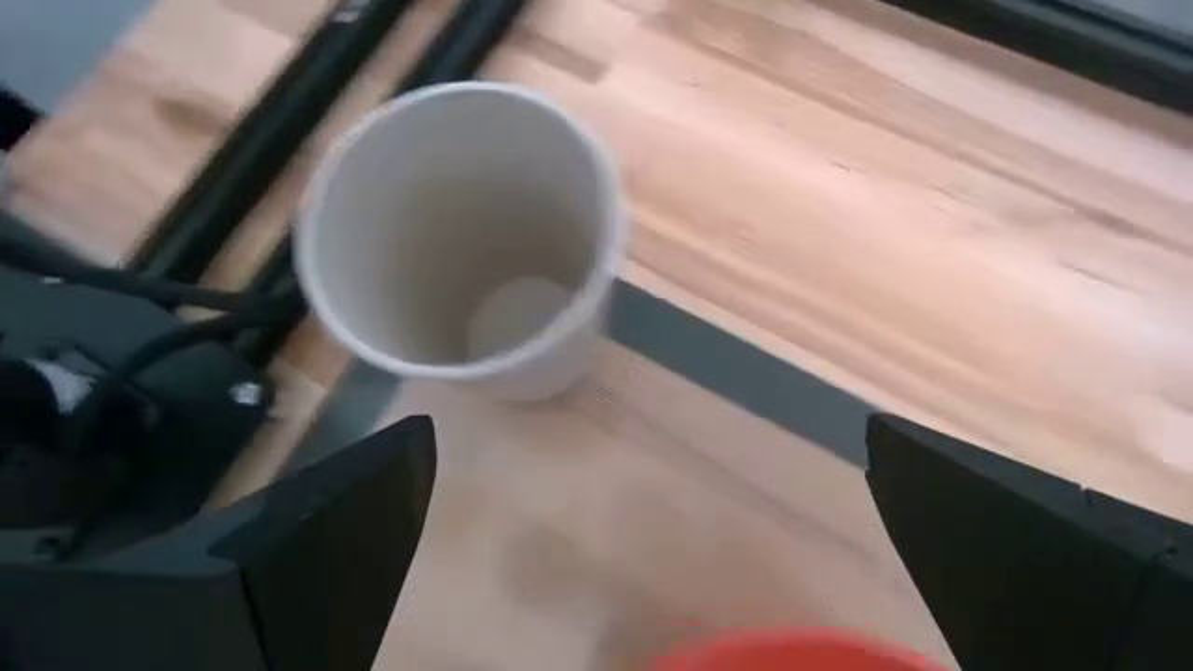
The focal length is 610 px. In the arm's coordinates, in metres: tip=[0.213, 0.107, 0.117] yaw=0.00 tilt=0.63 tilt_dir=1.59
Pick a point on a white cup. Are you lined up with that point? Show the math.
White cup: pixel (487, 161)
Where the gripper would land if lowered vertically: (632, 484)
Offset right in the picture ≈ -0.047 m
Offset up in the picture ≈ 0.095 m
Picture right, in the arm's axes = (cos(yaw), sin(yaw)) = (cos(0.00), sin(0.00)) = (1.000, 0.000)
Picture up, in the arm's axes = (-sin(yaw), cos(yaw)) = (0.000, 1.000)
Move = offset right × picture right + offset up × picture up = -0.047 × (1.000, 0.000) + 0.095 × (0.000, 1.000) = (-0.047, 0.095) m
Goal = tip + move = (0.213, 0.107) + (-0.047, 0.095) = (0.166, 0.202) m
Length of the move = √((-0.047)² + 0.095²) = 0.106 m
Lined up (within 0.02 m)? 0.106 ≥ 0.02, so no
